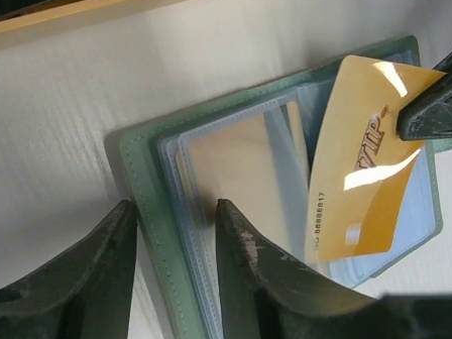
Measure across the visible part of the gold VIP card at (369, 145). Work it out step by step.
Real size: about 8.4 cm
Edges: (338, 258), (392, 63)
Apparent size = sqrt((392 - 338)^2 + (258 - 63)^2) = 202 px
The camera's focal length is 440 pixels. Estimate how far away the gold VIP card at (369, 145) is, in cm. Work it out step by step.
Distance = focal length * real size / apparent size = 440 * 8.4 / 202 = 18.3 cm
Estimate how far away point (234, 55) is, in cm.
16.6
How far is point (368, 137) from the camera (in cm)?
17.6
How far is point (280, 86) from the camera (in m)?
0.174
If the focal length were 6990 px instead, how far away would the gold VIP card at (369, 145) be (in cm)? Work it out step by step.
Distance = focal length * real size / apparent size = 6990 * 8.4 / 202 = 290.7 cm
